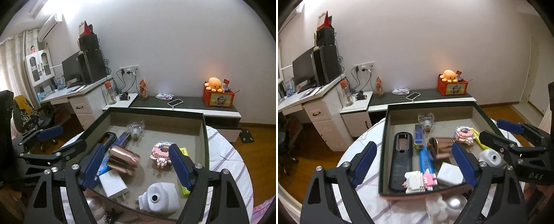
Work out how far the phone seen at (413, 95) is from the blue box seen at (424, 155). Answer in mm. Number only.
945
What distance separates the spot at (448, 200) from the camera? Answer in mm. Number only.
124
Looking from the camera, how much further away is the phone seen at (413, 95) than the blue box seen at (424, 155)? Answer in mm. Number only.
905
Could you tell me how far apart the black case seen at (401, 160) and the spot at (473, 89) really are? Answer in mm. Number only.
1581
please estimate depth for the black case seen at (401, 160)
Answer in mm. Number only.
199
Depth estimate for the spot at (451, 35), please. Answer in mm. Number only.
925
